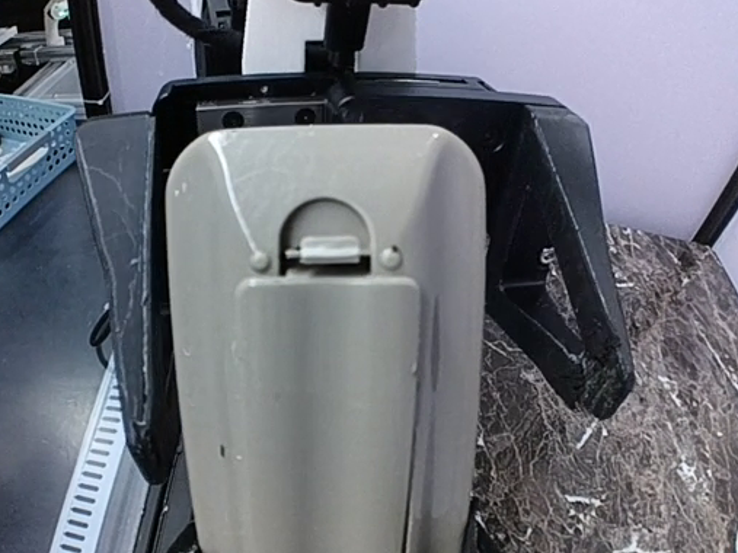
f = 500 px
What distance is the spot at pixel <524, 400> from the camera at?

I'd say 18.3 in.

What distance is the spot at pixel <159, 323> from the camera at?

I'd say 3.3 in.

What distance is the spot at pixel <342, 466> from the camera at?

I'd say 2.6 in.

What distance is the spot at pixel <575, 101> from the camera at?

I'd say 24.6 in.

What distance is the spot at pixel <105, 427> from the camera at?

I'd say 14.6 in.

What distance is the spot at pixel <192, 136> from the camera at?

I'd say 5.0 in.

